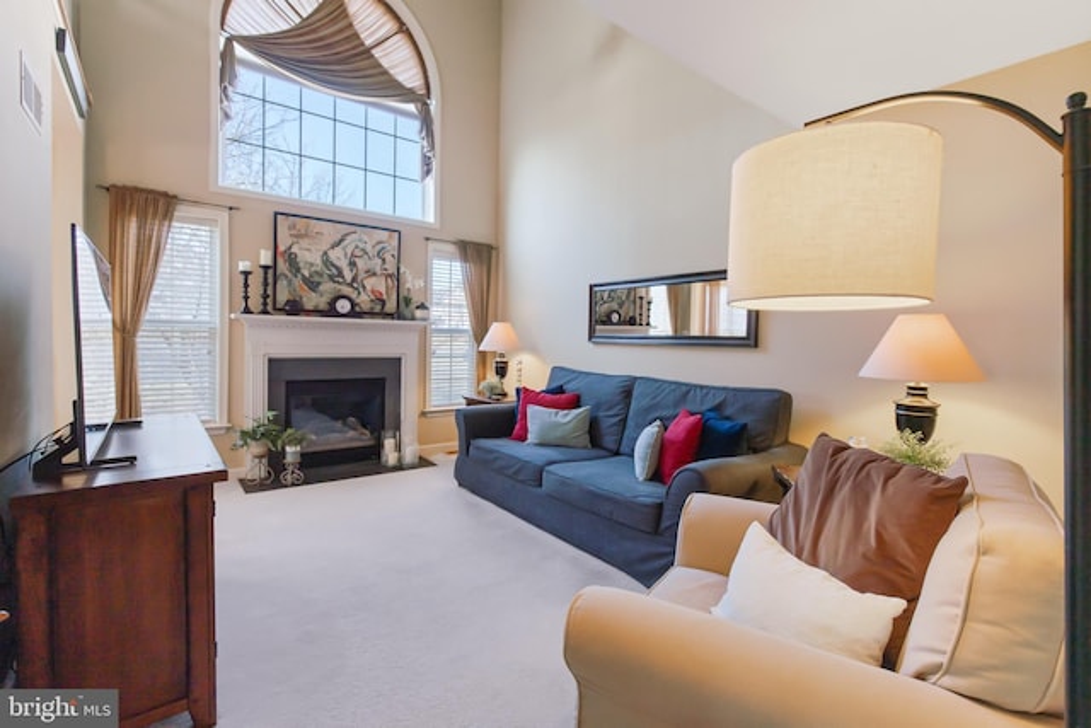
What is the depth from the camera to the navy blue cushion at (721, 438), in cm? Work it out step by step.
Edge pixels: (700, 435), (746, 435)
Actual size across the line of sight ≈ 25.3 cm
Apparent size = 746 - 700 = 46 px
Focal length ≈ 520 px
Depth = focal length * actual size / apparent size = 520 * 25.3 / 46 = 286.0 cm
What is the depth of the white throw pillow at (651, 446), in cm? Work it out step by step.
Edge pixels: (653, 421), (642, 481)
Actual size across the line of sight ≈ 34.6 cm
Apparent size = sqrt((653 - 642)^2 + (481 - 421)^2) = 61 px
Depth = focal length * actual size / apparent size = 520 * 34.6 / 61 = 295.0 cm
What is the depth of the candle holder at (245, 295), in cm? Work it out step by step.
Edge pixels: (245, 271), (247, 314)
Actual size across the line of sight ≈ 35.1 cm
Apparent size = sqrt((247 - 245)^2 + (314 - 271)^2) = 43 px
Depth = focal length * actual size / apparent size = 520 * 35.1 / 43 = 424.5 cm
